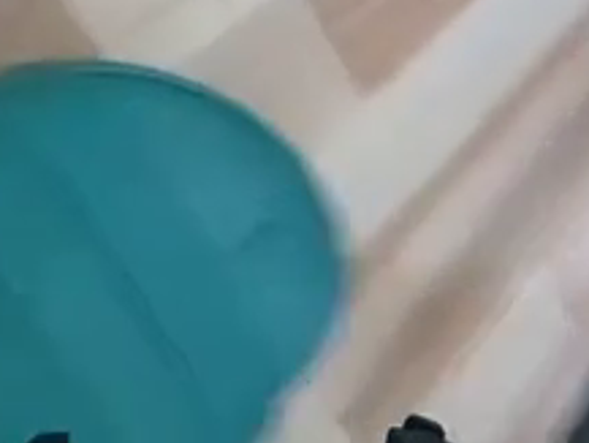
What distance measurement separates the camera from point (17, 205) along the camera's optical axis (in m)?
0.147

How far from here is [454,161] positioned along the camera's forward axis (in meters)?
0.320

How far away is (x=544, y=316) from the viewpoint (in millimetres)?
342

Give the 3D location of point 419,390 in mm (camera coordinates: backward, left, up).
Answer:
(-291, -39, -55)

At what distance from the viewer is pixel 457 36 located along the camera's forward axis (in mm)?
330

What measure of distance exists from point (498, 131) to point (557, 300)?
6.8cm

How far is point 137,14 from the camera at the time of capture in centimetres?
23.8

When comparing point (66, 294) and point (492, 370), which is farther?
point (492, 370)

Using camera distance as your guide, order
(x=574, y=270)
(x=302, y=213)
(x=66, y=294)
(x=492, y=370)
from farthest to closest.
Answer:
(x=574, y=270), (x=492, y=370), (x=302, y=213), (x=66, y=294)

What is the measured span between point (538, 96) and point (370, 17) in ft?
0.297

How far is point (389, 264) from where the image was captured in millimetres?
290

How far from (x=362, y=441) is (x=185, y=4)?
0.455ft

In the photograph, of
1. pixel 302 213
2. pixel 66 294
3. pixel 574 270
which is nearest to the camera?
pixel 66 294

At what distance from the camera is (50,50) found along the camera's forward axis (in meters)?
0.218

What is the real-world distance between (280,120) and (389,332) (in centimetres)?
7.5

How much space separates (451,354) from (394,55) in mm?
101

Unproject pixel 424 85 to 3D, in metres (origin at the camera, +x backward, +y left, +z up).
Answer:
(-0.314, -0.042, 0.045)

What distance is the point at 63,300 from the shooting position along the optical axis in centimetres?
14.5

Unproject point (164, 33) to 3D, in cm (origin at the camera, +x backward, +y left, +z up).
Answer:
(-24.3, 3.6, 5.1)

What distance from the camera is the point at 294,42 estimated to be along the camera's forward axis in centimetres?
27.6

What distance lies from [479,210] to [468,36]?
0.203ft
